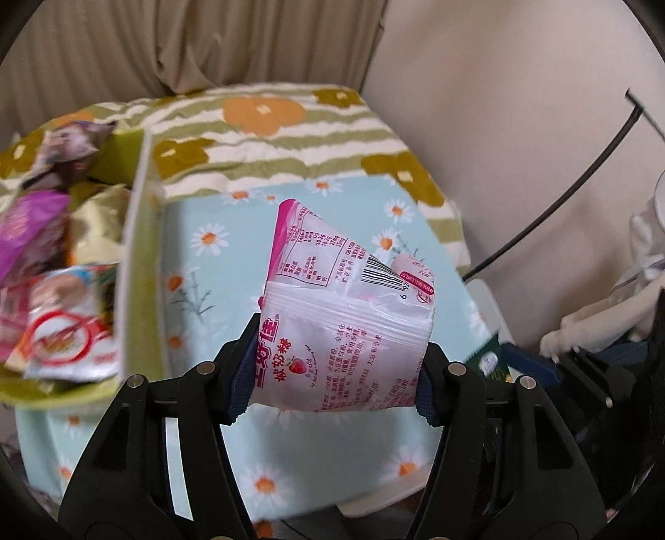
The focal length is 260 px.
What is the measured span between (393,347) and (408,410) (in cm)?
20.9

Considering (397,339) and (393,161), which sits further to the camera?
(393,161)

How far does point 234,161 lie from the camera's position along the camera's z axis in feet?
2.124

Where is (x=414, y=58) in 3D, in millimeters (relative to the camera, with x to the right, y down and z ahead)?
(351, -832, 819)

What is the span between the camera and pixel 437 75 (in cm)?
75.1

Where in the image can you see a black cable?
(580, 181)

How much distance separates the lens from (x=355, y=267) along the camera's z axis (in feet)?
0.336

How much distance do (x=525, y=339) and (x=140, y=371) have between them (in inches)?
38.18

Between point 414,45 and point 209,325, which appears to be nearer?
point 209,325

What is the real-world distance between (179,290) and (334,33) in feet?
4.466

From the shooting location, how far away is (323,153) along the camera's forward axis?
750 millimetres

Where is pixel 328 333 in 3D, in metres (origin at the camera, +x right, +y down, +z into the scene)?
(-0.001, 0.030, 0.094)

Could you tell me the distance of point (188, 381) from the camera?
0.217 feet

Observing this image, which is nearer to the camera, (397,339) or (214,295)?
(397,339)

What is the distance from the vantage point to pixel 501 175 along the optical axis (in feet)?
2.156

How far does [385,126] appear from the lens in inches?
35.18

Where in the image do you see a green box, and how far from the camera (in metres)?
[139, 233], 0.177 metres

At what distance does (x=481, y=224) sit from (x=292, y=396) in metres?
0.880

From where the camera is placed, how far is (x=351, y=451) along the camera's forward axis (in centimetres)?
20.1
